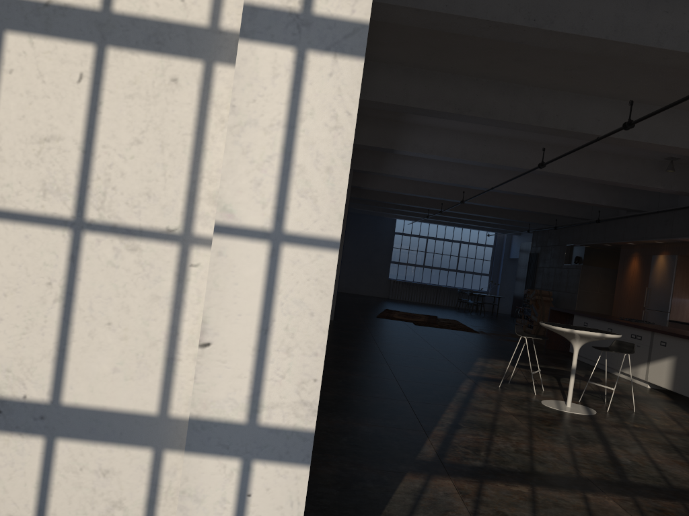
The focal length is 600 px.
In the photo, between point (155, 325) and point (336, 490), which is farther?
point (336, 490)

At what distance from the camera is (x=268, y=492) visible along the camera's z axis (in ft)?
6.30

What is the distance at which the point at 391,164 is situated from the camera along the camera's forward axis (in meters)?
13.5

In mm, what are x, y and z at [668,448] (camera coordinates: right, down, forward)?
(2844, 1692, 5671)

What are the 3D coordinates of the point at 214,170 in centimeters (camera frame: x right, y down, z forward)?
(-53, -34, 202)

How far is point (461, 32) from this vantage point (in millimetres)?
5177

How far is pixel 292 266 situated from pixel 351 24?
0.80m

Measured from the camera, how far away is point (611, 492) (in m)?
4.17

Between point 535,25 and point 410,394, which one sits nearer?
point 535,25

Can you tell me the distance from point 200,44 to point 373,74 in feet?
19.6

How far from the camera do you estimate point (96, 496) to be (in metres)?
2.02

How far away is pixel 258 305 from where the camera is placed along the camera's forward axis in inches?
75.1

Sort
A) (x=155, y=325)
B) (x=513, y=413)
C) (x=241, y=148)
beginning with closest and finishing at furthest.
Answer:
(x=241, y=148) < (x=155, y=325) < (x=513, y=413)

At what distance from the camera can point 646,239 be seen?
43.2 ft

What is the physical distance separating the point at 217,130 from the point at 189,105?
0.41 ft

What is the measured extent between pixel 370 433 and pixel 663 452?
2.80m

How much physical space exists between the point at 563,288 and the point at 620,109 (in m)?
10.1

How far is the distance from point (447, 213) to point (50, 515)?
781 inches

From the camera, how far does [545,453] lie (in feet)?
16.2

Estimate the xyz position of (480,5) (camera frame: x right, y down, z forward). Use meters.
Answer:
(0.90, -2.16, 4.85)

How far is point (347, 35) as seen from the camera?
6.27ft

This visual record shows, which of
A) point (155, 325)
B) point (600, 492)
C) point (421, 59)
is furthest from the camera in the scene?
point (421, 59)

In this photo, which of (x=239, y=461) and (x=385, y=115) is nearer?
(x=239, y=461)
